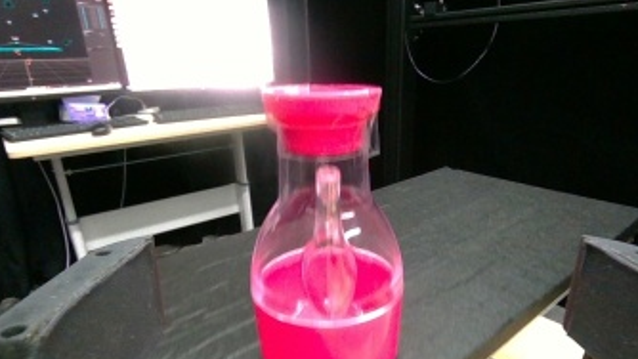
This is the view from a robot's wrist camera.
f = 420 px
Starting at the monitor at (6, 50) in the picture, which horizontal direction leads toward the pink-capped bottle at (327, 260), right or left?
Right.
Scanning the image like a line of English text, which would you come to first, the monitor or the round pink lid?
The monitor.
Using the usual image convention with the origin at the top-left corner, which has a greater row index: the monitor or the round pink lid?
The round pink lid.
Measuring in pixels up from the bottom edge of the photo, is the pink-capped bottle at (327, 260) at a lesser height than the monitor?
Yes.
